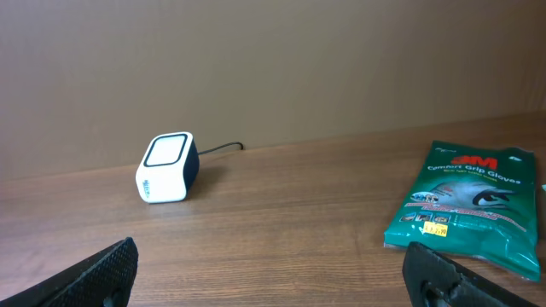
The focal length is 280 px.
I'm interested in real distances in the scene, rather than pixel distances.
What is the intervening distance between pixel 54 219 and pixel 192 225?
0.963 feet

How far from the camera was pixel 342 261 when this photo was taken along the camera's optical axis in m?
0.317

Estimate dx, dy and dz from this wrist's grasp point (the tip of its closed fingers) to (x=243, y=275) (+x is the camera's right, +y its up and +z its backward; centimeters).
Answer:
(-3.1, -10.9, -22.6)

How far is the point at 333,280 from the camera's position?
0.974ft

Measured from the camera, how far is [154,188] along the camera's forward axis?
48.1 centimetres

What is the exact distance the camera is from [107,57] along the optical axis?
22.34 inches

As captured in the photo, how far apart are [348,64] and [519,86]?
0.360 metres

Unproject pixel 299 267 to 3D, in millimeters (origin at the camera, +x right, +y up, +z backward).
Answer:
(33, -133, -320)

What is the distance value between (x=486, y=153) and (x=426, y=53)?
0.226 metres

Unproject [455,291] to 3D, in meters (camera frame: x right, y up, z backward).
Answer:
(0.047, -0.035, -0.069)

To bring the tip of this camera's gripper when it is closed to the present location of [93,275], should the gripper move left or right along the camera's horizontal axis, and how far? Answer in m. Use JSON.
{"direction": "left", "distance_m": 0.046}

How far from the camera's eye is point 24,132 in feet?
2.140

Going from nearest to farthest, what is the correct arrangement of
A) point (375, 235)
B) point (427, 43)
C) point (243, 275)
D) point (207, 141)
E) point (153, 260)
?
point (243, 275) → point (375, 235) → point (153, 260) → point (427, 43) → point (207, 141)

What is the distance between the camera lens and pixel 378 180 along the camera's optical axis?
0.451m

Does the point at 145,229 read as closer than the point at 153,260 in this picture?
No

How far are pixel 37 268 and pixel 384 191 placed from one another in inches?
20.44

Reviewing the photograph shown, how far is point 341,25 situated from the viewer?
524 mm

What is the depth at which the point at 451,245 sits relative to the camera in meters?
0.289

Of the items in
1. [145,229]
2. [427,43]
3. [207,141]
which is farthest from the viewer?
[207,141]

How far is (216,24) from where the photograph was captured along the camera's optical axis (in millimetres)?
530

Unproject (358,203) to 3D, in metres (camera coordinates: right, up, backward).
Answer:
(0.130, -0.075, -0.407)

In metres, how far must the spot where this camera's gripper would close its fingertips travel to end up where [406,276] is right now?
0.047

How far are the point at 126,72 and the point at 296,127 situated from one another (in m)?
0.381

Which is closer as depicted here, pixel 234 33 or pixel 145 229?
pixel 145 229

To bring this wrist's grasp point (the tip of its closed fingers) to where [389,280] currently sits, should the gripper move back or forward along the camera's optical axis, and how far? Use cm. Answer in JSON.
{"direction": "forward", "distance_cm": 19.1}

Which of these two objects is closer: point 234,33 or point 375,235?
point 375,235

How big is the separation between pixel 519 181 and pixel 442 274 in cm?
42.2
